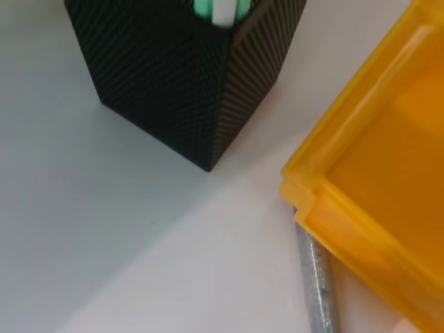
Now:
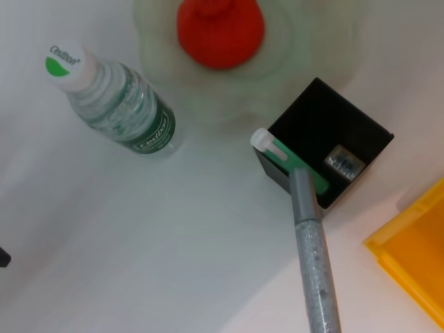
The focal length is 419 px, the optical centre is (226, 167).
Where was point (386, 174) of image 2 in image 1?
[299, 97]
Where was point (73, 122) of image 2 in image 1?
out of view
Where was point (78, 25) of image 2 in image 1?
out of view
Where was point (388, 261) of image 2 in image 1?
[335, 201]
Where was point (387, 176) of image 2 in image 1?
[301, 100]
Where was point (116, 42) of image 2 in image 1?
out of view
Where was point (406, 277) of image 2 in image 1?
[373, 229]
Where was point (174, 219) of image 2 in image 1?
out of view
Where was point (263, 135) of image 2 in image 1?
out of view
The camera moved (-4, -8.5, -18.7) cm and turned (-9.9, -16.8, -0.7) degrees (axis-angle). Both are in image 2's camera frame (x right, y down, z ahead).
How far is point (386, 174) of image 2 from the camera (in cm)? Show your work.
Same point in image 1: (299, 97)
Lens distortion: small
Corrected for the turn = (299, 97) rotated by (9.9, 16.8, 0.7) degrees = (446, 9)
Shift in y = 9 - 174 = -165 px
Pixels from centre = 9 - 167 = -158 px
Depth = (focal length * move down - pixels from centre * move ahead) / shift = (419 * (-8.5) - (-158) * (-18.7)) / (-165) = (-3561.5 - 2954.6) / (-165) = -6516.1 / (-165) = 39.5 cm
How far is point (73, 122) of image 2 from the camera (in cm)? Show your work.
Same point in image 1: out of view, so can't triangulate
Depth ≈ 46.8 cm
